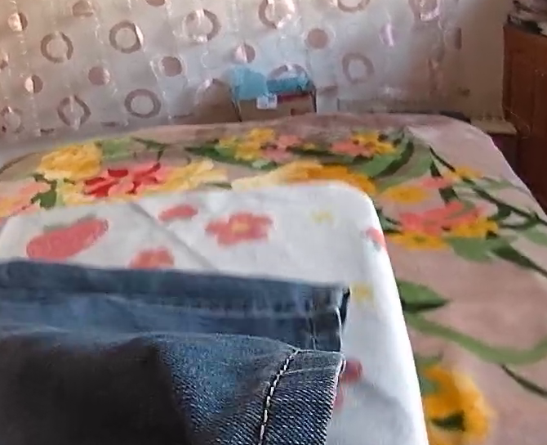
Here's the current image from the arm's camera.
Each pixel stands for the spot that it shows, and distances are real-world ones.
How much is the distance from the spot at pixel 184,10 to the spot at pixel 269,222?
1.8 m
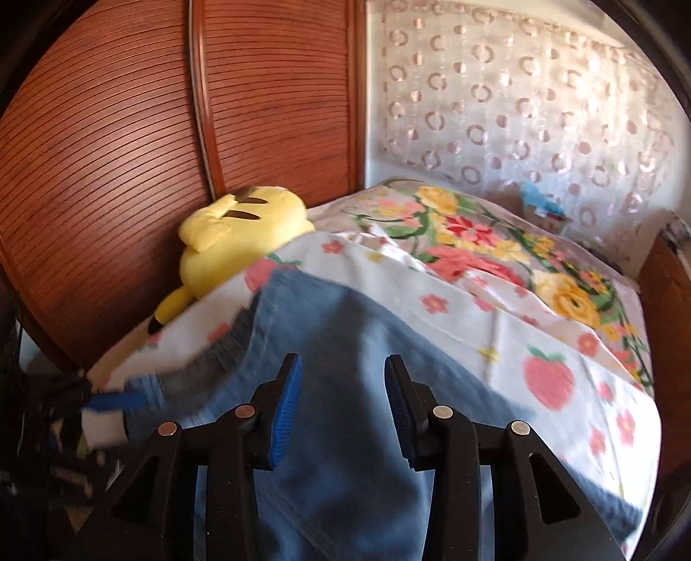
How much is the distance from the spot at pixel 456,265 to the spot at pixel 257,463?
0.8 m
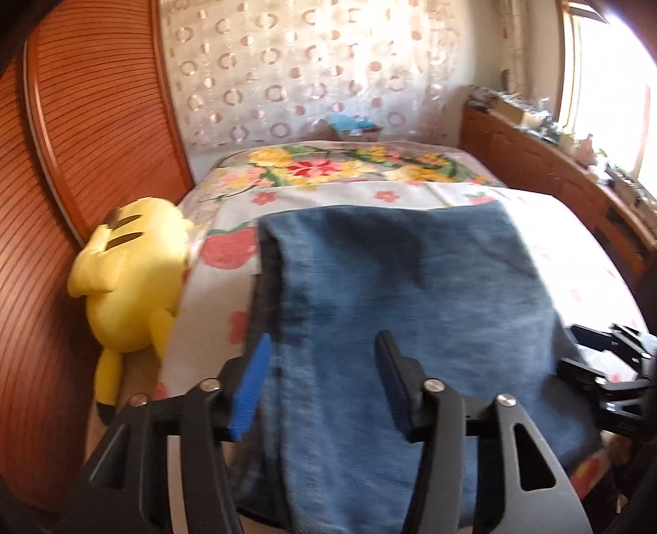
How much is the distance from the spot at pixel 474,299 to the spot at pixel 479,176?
1.2 m
